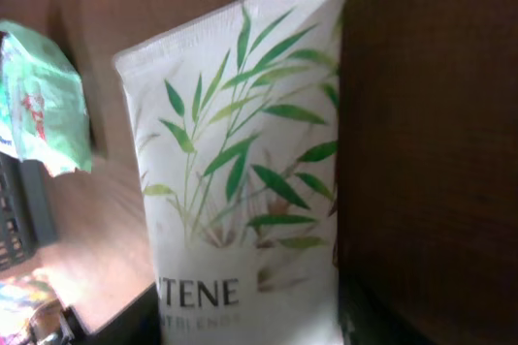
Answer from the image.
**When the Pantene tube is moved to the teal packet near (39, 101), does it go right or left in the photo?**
Left.

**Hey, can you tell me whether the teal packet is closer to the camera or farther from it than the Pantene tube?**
Farther.

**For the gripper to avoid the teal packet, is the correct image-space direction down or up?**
Down.

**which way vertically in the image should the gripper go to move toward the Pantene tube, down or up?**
Up.

